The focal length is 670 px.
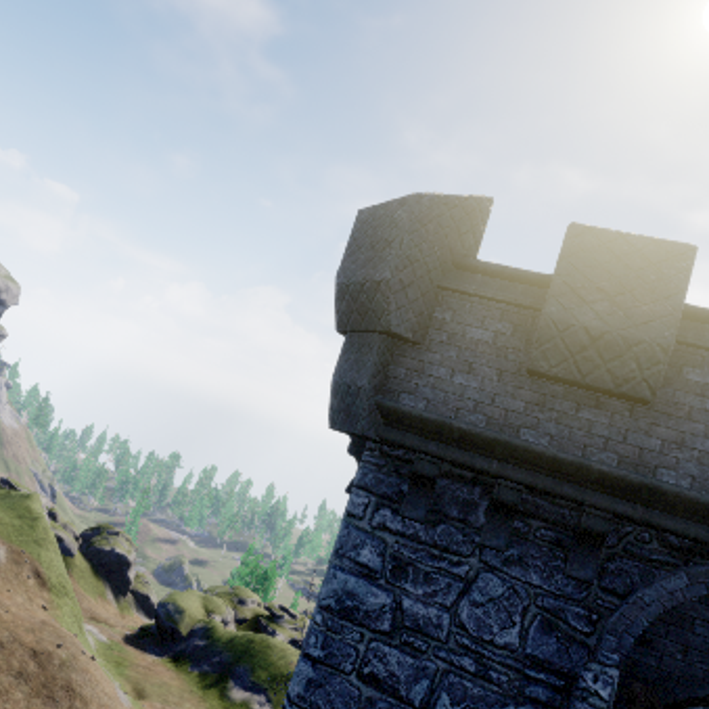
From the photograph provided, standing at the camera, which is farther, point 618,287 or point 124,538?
point 124,538

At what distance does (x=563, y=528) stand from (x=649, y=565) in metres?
0.97

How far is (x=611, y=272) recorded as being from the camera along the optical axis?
8.04m

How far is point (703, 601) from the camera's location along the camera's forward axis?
29.9ft

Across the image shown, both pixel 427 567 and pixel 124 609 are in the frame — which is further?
pixel 124 609

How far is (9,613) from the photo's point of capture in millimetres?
29013

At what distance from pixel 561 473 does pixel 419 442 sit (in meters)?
1.67

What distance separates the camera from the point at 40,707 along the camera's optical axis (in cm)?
2493

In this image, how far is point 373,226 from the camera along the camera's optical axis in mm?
9211

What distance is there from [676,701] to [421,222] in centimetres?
671

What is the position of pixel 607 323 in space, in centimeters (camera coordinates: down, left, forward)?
(-35, -278, 793)

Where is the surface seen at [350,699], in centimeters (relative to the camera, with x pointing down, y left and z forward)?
(431, 10, 844)

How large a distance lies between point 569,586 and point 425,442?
2.34 metres

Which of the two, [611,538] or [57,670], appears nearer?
[611,538]

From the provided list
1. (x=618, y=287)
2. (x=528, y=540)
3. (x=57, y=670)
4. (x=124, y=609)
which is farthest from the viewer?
(x=124, y=609)

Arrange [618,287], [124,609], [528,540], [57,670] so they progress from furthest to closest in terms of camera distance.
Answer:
[124,609]
[57,670]
[528,540]
[618,287]

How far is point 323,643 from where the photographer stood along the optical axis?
867 centimetres

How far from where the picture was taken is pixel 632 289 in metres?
7.96

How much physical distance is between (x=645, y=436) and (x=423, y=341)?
2.72 metres

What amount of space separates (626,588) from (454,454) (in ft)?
7.93

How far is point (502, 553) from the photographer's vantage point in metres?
8.35

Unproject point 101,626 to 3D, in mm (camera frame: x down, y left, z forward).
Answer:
(18828, 17615, 44513)

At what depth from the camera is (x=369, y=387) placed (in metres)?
8.62
